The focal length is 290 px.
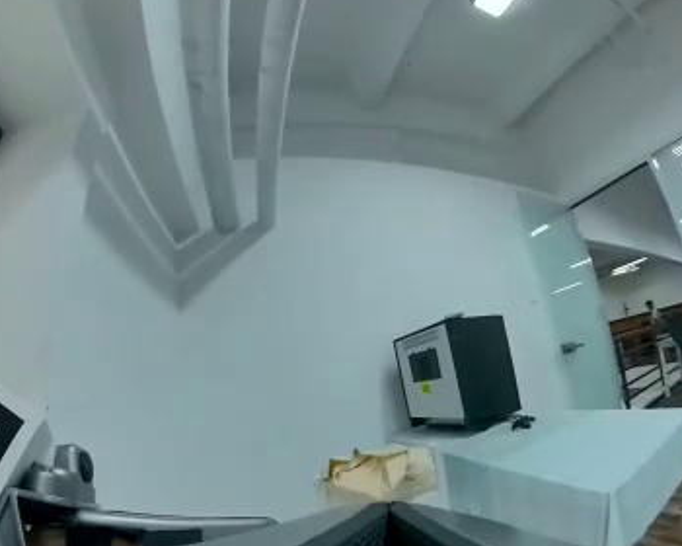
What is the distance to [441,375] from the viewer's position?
110.7 centimetres

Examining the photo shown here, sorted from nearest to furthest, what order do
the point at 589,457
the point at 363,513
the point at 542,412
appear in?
the point at 363,513 → the point at 589,457 → the point at 542,412

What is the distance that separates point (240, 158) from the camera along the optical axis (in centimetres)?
188.0

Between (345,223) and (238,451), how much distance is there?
4.529ft

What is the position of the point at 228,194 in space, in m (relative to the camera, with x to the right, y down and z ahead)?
(-0.521, -0.381, 1.409)

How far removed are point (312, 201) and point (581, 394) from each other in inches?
95.23

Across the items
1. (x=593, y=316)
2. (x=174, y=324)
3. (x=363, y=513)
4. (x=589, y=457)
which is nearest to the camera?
(x=363, y=513)

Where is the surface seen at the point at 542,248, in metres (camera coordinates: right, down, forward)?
(1.657, -0.292, 2.173)

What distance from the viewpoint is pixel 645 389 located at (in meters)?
2.193

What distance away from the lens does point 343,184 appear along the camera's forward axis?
1.951m

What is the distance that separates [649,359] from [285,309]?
434.1 centimetres

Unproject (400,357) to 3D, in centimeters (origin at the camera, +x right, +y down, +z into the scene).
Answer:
(29.1, 41.2, 138.7)

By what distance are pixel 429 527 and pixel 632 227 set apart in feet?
14.513

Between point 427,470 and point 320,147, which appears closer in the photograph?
point 427,470

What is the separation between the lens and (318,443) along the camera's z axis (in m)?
1.285

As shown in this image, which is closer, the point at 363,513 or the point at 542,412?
the point at 363,513

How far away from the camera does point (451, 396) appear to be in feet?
3.432

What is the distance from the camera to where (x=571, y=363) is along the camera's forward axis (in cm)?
177.7

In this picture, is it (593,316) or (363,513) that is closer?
(363,513)

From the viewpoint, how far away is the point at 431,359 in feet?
3.843

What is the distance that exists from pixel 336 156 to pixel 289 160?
321mm

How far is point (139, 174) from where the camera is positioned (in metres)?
1.155

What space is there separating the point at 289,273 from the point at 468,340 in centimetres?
98.3
